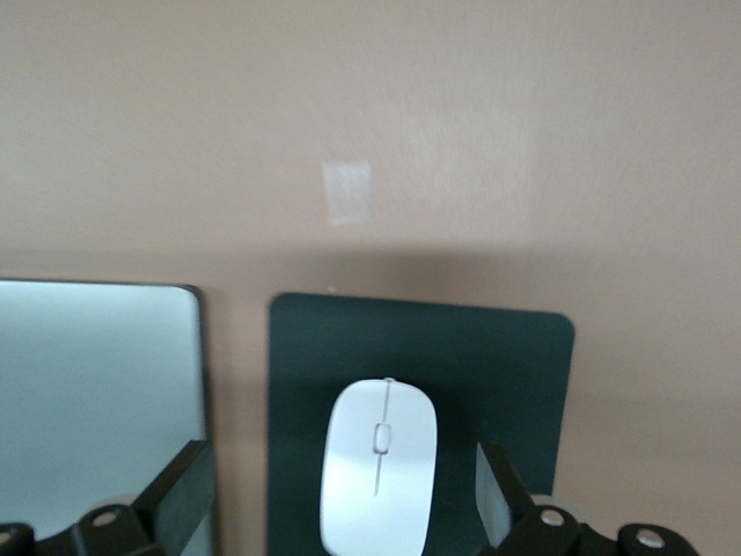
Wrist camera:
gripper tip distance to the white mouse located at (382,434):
80 mm
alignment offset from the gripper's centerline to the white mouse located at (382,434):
15 mm right and 26 mm down
